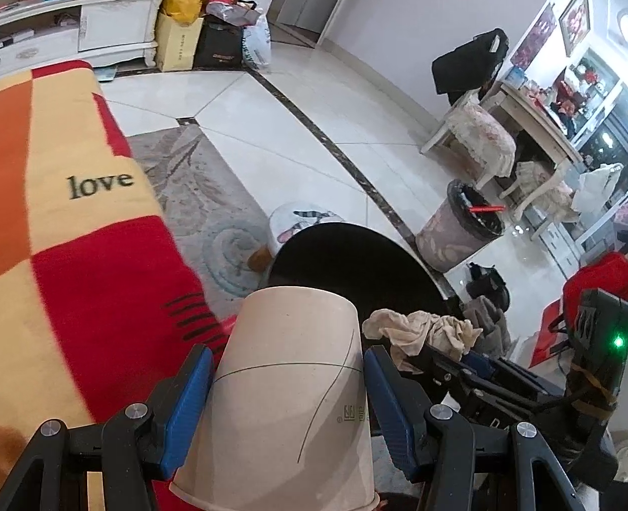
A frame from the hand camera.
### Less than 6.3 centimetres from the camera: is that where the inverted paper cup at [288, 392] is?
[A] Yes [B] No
[B] No

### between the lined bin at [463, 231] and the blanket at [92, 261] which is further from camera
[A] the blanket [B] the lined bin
[B] the lined bin

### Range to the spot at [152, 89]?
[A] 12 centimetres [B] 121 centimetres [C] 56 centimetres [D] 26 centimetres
[B] 121 centimetres

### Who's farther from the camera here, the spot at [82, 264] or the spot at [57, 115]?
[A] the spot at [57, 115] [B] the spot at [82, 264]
[A] the spot at [57, 115]

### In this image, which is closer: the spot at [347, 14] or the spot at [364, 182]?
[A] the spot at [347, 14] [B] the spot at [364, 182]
[B] the spot at [364, 182]

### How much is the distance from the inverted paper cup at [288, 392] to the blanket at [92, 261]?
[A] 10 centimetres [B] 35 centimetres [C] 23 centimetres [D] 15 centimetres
[D] 15 centimetres

